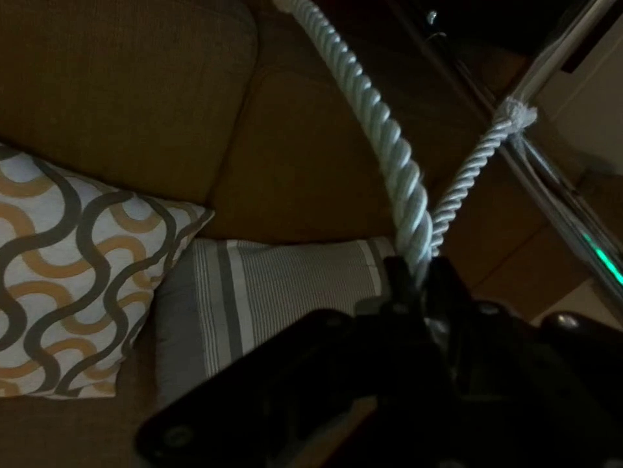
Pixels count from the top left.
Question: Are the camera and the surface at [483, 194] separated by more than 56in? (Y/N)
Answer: N

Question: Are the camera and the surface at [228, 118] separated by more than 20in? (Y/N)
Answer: Y

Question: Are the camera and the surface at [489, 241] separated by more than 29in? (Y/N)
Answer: Y

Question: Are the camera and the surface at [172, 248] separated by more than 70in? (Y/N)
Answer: N

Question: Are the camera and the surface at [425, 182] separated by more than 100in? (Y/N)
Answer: N

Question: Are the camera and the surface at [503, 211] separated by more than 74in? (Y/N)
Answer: N

